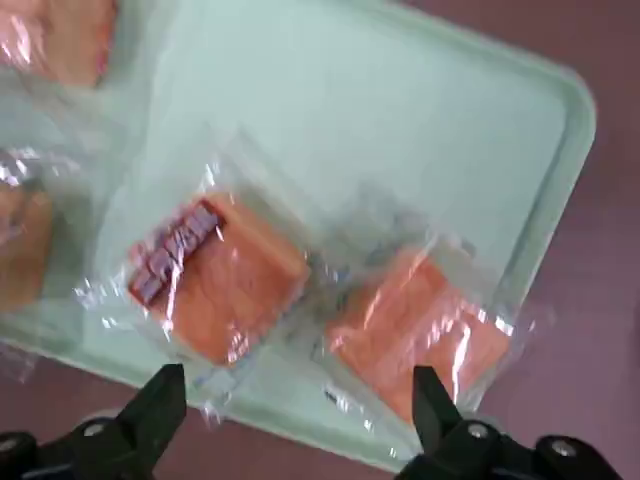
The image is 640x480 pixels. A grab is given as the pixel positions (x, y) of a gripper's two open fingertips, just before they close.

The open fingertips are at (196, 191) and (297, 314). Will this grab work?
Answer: Yes

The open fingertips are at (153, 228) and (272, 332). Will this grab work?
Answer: Yes

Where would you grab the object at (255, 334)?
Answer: [[162, 218], [284, 320]]

